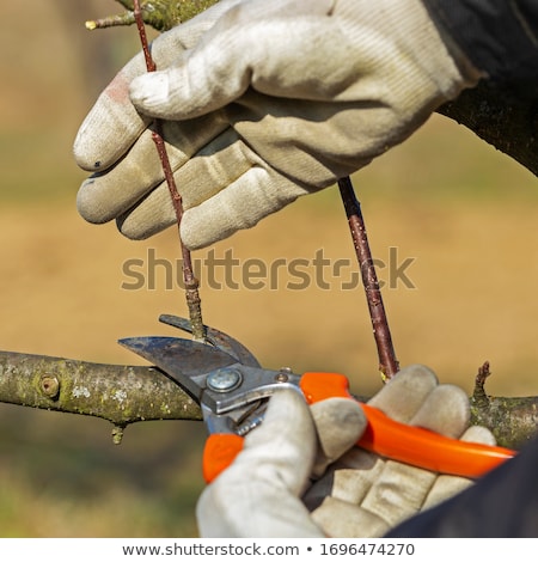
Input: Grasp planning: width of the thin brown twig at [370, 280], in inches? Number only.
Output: 0.3
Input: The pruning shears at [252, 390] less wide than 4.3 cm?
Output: No.
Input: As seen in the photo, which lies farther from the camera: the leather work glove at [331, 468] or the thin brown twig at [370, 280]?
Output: thin brown twig
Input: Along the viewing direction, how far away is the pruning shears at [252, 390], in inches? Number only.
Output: 26.6
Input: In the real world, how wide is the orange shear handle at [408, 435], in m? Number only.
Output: 0.018
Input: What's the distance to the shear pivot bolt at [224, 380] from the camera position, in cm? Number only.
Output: 68.3
